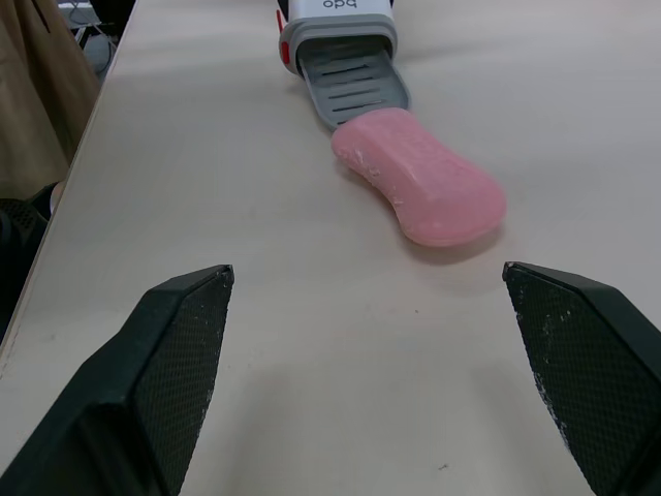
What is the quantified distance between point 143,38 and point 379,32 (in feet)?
0.769

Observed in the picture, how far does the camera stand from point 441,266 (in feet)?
0.525

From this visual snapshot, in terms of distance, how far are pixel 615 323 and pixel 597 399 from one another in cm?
1.3

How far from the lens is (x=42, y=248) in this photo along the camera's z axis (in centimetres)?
17.8

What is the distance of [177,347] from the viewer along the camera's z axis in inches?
2.70

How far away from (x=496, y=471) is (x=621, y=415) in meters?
0.052

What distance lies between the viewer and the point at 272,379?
121 mm

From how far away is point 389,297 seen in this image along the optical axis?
0.151 m

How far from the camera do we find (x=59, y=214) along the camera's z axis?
0.635 ft

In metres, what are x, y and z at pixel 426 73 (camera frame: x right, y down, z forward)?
(0.060, -0.115, 0.264)

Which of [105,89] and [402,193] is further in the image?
[105,89]

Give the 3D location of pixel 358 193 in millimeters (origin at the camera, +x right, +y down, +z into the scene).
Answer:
(12, -26, 192)

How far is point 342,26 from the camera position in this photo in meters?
0.234

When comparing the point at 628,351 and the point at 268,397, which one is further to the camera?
the point at 268,397

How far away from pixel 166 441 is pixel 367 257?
4.39 inches

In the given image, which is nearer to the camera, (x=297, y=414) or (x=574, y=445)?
(x=574, y=445)

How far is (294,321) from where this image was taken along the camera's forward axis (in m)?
0.141
